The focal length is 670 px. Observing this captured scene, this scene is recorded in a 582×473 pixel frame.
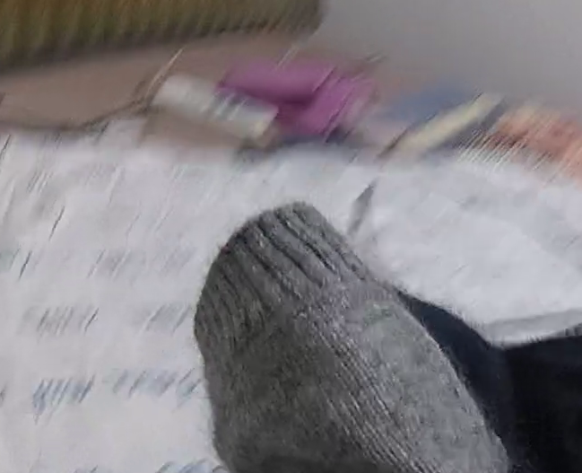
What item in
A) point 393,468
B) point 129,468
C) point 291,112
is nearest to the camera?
point 393,468

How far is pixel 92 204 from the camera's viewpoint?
20.37 inches

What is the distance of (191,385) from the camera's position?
0.345 m

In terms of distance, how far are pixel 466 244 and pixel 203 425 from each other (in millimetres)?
356

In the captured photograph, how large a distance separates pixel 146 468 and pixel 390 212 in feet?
1.309

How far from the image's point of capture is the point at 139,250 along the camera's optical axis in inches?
18.41

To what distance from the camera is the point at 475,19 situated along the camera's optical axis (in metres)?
2.032

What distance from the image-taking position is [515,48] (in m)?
2.002

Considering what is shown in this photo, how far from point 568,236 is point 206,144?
0.456 m

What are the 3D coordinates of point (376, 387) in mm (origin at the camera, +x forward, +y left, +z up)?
(93, -12, -21)

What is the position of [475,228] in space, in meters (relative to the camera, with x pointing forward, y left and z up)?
(0.642, -0.179, 0.010)

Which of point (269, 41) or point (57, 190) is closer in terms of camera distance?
point (57, 190)

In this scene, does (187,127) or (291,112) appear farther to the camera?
(291,112)

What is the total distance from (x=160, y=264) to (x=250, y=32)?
4.747ft

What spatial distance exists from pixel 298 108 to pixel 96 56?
495mm

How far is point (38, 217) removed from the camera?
1.581 ft

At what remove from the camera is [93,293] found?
16.15 inches

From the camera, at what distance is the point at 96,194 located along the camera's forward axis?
21.01 inches

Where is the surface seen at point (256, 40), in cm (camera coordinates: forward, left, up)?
(169.6, 10.0, 50.9)

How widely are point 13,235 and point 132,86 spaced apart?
67.4cm

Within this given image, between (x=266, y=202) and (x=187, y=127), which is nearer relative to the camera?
(x=266, y=202)

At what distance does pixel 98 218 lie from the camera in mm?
499

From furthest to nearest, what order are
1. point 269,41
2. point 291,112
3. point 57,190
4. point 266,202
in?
1. point 269,41
2. point 291,112
3. point 266,202
4. point 57,190
